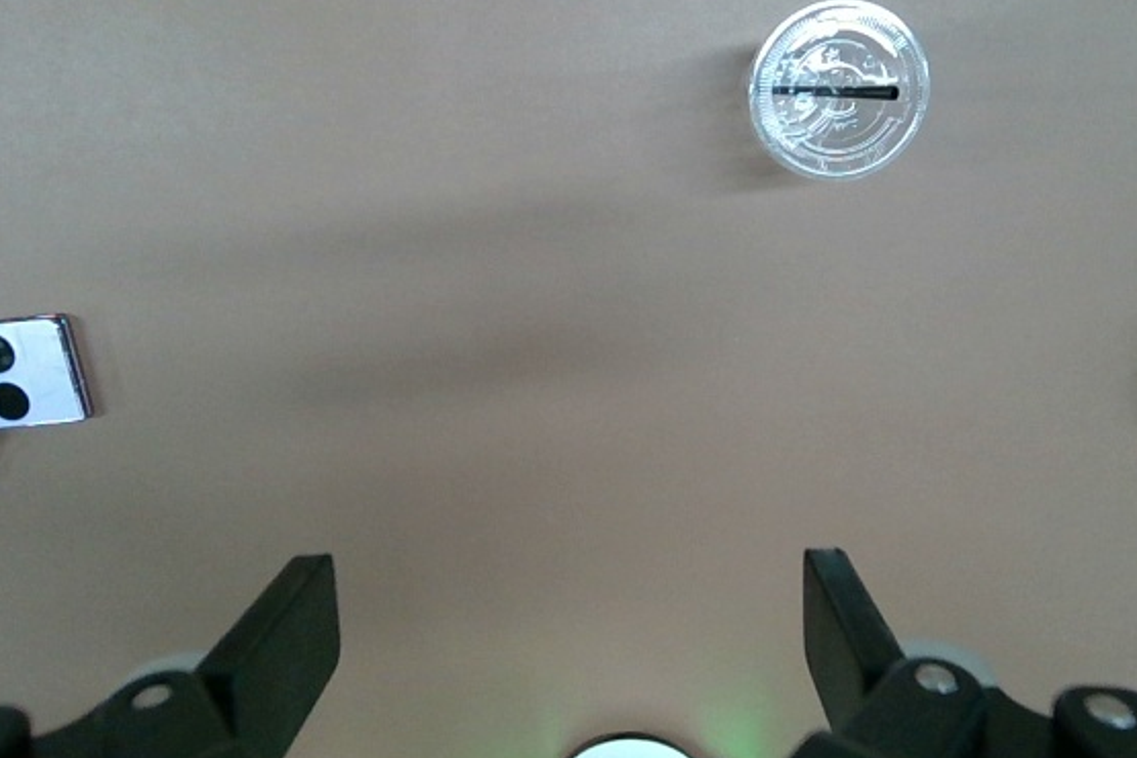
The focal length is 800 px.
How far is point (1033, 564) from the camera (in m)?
0.65
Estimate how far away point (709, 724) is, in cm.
69.1
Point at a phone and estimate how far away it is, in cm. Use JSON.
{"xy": [25, 359], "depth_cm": 60.3}
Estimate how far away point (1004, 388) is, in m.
0.61
